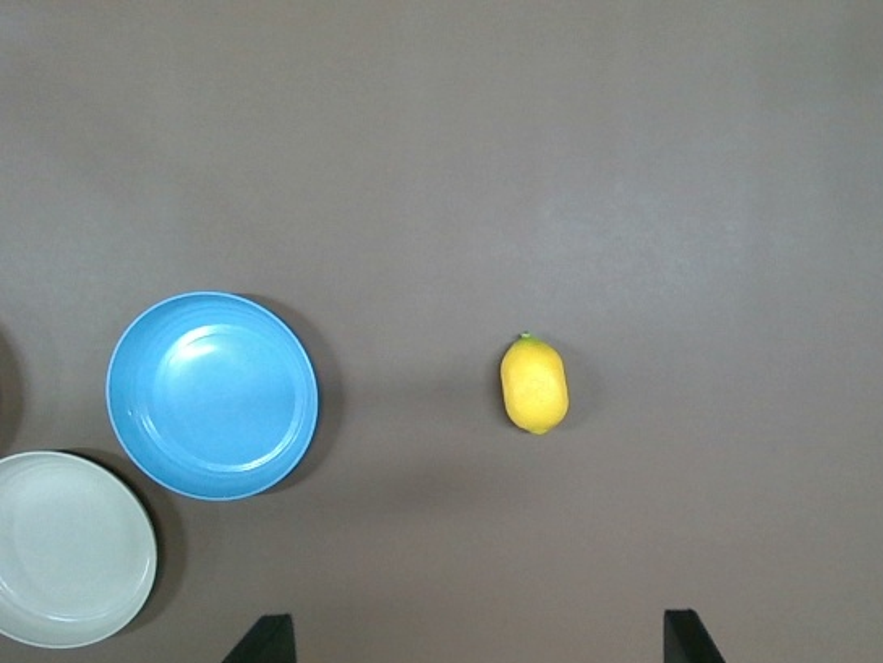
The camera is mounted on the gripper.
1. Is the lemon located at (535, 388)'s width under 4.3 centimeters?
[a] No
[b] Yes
[a] No
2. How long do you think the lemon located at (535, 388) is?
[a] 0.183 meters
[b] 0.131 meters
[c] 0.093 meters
[c] 0.093 meters
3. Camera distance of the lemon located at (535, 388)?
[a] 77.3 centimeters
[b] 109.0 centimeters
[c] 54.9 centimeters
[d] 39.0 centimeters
[c] 54.9 centimeters
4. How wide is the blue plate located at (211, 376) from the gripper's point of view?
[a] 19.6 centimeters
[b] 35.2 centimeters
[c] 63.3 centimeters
[a] 19.6 centimeters
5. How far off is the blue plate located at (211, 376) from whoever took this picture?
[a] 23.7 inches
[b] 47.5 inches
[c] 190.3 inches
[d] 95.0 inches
[a] 23.7 inches
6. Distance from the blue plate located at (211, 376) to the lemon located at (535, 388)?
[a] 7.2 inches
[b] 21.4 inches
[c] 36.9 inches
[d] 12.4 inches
[d] 12.4 inches
